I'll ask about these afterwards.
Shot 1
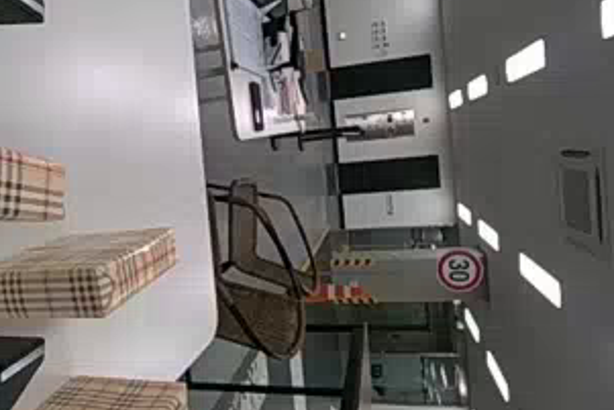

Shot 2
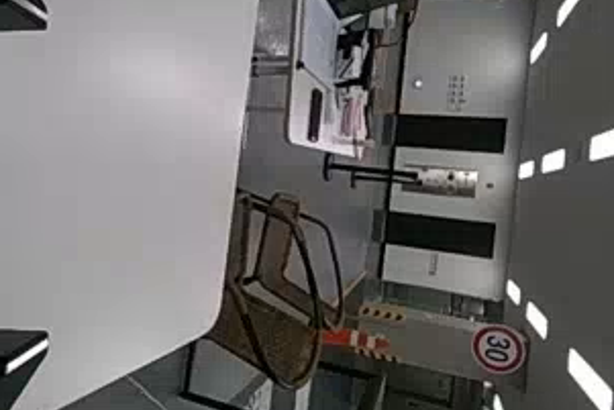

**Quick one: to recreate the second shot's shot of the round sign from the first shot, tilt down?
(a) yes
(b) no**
(b)

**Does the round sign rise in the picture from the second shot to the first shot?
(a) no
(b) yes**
(b)

